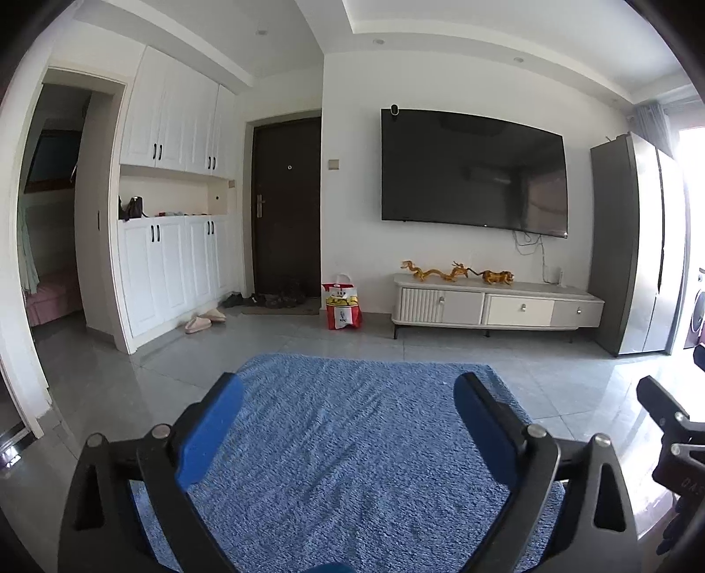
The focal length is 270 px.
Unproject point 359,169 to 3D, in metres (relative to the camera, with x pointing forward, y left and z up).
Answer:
(1.911, -0.082, 0.976)

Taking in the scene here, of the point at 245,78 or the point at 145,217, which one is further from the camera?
the point at 245,78

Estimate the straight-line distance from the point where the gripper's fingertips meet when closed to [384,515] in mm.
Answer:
258

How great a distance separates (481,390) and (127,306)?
2.10 meters

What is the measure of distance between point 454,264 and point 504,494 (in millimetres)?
1856

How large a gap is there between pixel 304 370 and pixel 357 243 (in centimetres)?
158.8

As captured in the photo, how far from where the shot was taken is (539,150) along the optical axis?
151.2cm

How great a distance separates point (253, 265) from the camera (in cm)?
293.1

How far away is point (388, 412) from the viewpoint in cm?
44.7

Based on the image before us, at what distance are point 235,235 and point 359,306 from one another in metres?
1.58

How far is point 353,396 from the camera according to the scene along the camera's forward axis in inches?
19.57

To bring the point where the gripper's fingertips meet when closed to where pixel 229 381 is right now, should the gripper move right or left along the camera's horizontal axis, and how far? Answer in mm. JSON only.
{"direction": "left", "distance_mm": 53}

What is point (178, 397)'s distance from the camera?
3.693 ft

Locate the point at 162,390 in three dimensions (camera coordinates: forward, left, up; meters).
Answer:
(1.157, 1.019, -0.508)

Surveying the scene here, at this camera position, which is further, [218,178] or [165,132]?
[218,178]

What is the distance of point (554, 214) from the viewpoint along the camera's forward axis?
1.62 meters

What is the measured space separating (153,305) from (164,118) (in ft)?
4.98

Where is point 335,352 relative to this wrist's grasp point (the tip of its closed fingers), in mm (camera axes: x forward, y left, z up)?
(1557, 85, -316)

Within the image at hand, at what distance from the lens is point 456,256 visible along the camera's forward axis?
1914mm

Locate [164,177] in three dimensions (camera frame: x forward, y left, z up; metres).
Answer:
(1.793, 1.614, 1.048)

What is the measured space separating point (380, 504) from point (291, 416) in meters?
0.23

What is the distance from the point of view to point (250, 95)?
7.323ft

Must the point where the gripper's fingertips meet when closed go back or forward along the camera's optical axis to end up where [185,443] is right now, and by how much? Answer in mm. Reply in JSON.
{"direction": "back", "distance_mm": 62}

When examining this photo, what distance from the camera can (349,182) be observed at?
1.95 m

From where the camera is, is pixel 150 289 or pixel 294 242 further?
pixel 294 242
